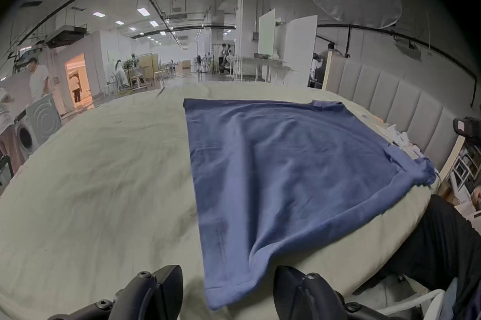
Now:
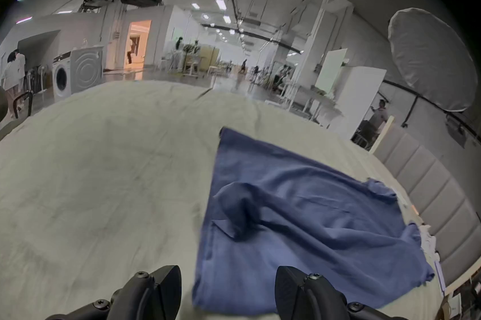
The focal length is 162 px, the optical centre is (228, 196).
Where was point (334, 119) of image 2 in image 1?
[286, 76]
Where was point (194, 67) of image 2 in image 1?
[140, 79]
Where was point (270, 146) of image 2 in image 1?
[221, 101]
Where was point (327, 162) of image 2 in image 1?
[271, 100]
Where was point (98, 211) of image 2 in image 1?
[125, 154]
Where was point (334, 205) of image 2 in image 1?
[278, 116]
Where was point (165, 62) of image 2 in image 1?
[112, 86]
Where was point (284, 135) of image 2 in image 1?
[232, 94]
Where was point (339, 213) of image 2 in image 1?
[284, 119]
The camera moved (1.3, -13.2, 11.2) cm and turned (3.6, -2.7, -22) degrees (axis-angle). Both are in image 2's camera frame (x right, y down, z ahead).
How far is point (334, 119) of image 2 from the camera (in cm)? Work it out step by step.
In image 1: (286, 76)
Lens distortion: too large to triangulate
Estimated depth ≈ 269.9 cm
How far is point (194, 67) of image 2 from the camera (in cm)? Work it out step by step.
In image 1: (140, 79)
Lens distortion: too large to triangulate
Estimated depth ≈ 440.4 cm
